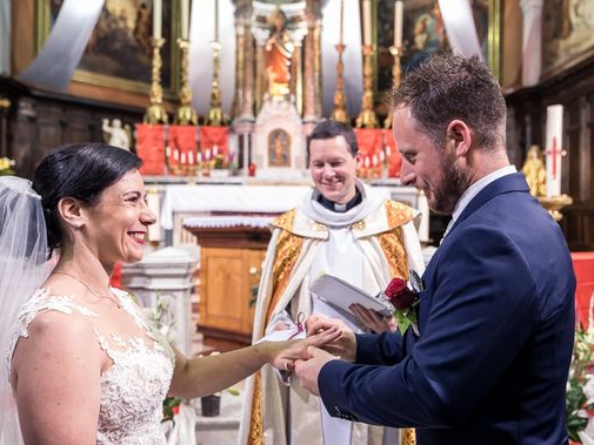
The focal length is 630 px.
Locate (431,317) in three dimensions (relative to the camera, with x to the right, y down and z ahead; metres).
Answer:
(0.27, 0.19, 1.27)

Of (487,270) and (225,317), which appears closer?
(487,270)

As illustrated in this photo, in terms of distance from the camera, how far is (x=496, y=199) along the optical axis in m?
1.32

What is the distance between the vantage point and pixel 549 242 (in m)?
1.27

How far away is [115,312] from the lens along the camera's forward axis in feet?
5.25

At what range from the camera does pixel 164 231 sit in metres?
7.76

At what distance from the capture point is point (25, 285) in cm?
162

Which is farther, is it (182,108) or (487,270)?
(182,108)

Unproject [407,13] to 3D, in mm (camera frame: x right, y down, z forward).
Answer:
(2310, -4370, 13215)

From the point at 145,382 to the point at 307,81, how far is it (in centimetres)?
970

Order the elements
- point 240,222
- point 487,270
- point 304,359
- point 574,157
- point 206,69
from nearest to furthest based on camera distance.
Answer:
1. point 487,270
2. point 304,359
3. point 240,222
4. point 574,157
5. point 206,69

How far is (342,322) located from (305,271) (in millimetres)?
636

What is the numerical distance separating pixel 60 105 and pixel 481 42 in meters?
7.85

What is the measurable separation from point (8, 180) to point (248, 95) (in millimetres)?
9290

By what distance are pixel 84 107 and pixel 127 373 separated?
10.9 m

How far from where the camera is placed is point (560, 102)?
33.6 ft

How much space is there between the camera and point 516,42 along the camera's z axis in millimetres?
11829

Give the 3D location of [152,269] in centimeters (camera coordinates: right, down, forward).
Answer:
(-84, 27, 372)

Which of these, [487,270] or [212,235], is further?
[212,235]

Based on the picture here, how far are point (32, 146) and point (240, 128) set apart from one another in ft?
11.9

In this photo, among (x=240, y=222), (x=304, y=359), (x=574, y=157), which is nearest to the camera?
(x=304, y=359)

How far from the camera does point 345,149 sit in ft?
8.81

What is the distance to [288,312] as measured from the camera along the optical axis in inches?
110
